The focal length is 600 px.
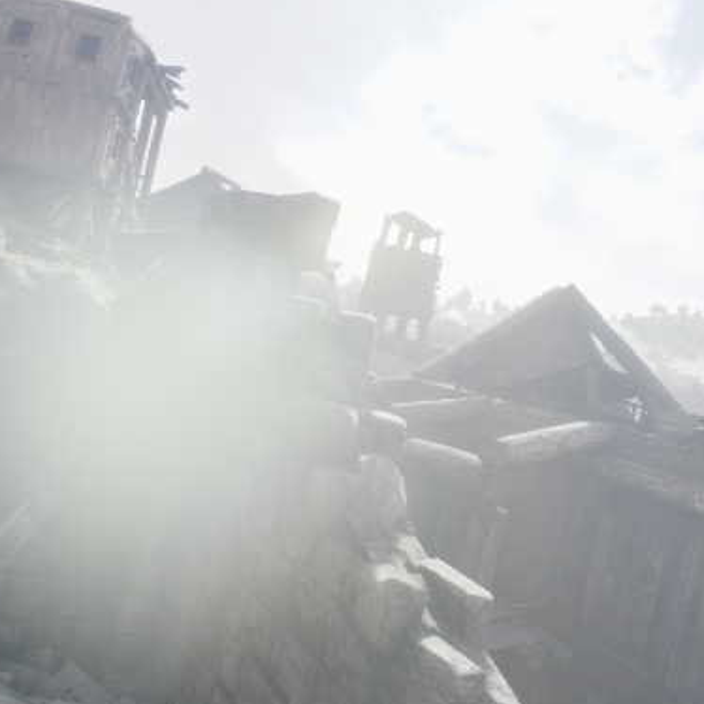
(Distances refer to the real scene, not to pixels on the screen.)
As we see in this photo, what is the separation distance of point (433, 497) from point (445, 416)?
2.02 metres

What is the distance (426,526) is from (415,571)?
7746 mm

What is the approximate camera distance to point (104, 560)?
6.43 m

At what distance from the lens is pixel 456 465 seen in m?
8.75

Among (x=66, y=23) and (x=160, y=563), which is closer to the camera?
(x=160, y=563)

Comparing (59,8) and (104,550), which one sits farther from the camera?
(59,8)

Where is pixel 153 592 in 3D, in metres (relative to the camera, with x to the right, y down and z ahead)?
(-2.05, 2.39, 6.40)

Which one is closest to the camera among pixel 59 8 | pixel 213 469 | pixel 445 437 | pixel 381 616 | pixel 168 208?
pixel 381 616

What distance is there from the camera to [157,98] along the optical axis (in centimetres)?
2306

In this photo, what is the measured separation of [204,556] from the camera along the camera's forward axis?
591 centimetres

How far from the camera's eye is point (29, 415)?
38.2ft

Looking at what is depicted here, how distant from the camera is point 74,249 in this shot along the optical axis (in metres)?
17.2

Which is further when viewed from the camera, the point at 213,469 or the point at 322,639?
the point at 213,469

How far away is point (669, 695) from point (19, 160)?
20.4m

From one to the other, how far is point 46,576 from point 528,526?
23.6ft

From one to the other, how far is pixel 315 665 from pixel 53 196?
18.5 metres

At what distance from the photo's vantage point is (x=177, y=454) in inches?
251

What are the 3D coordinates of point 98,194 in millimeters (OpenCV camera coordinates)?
(-9249, -5750, 20637)

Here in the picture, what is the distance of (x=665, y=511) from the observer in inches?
351

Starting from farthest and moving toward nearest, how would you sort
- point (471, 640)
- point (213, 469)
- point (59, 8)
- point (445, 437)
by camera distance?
point (59, 8)
point (445, 437)
point (213, 469)
point (471, 640)

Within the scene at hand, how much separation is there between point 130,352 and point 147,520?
174cm

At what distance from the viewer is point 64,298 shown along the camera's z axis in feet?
37.8

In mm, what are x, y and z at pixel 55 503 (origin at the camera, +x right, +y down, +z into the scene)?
(-2989, 1482, 6081)
